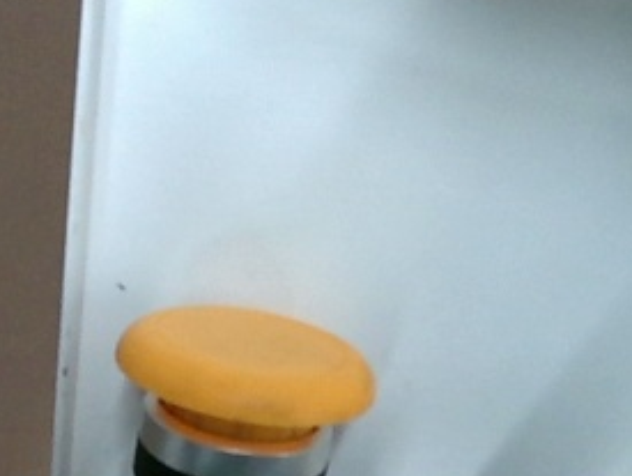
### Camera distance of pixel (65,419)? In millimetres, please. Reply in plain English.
Relative to the camera, pixel (65,419) sits at a depth of 150 mm.

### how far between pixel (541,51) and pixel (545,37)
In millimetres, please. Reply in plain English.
Between pixel (541,51) and pixel (545,37), the distance is 2 mm.

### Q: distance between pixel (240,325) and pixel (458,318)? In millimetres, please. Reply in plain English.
Pixel (240,325) and pixel (458,318) sit about 37 mm from each other.

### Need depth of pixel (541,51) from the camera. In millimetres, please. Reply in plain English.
In camera coordinates, pixel (541,51) has a depth of 145 mm.

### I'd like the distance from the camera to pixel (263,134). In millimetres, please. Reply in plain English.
Along the camera's viewing axis, pixel (263,134) is 146 mm out.

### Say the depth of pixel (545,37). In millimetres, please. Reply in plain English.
The depth of pixel (545,37) is 144 mm.

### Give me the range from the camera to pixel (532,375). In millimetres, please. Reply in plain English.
From the viewpoint of this photo, pixel (532,375) is 155 mm away.

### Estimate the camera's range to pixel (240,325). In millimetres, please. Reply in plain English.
Looking through the camera, pixel (240,325) is about 148 mm away.

